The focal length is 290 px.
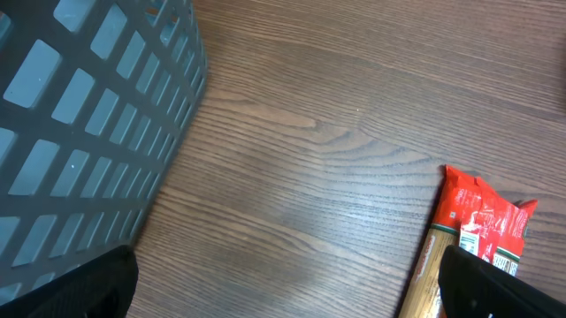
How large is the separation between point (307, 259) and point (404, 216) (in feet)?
0.37

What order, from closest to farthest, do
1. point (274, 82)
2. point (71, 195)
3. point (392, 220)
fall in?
point (71, 195) < point (392, 220) < point (274, 82)

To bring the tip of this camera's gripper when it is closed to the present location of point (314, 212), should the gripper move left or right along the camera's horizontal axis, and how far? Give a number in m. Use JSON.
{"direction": "right", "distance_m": 0.033}

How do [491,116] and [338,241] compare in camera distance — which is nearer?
[338,241]

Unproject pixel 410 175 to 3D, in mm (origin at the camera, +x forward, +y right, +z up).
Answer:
(313, 138, -16)

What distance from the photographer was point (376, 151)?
1.047 ft

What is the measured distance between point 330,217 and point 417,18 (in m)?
0.27

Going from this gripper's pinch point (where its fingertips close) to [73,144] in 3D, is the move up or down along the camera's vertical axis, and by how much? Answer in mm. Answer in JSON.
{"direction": "up", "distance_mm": 42}

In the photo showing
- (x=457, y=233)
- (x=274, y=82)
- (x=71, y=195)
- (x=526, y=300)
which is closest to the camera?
(x=526, y=300)

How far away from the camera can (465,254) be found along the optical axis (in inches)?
3.15

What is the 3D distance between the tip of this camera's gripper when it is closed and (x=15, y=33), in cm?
12.0

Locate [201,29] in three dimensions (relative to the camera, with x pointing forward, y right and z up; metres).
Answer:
(0.352, -0.103, 0.161)

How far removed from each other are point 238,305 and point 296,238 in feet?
0.29

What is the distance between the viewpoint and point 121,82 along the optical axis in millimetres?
162

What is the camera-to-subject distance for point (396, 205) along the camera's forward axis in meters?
0.31

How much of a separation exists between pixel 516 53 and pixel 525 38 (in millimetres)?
24

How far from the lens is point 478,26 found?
13.60 inches

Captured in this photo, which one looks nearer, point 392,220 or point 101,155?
point 101,155

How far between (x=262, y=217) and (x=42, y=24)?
0.24 meters

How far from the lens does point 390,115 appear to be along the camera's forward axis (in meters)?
0.33

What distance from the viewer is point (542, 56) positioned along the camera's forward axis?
33.6 centimetres

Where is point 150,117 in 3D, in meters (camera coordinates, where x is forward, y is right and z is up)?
(0.209, -0.098, 0.032)

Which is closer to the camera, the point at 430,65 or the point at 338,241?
the point at 338,241

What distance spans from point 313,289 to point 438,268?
0.760ft

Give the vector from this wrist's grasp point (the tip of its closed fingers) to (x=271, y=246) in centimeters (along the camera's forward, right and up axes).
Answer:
(20.7, -1.3, -5.8)

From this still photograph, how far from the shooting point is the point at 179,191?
315 mm

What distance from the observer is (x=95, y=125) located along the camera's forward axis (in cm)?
15.5
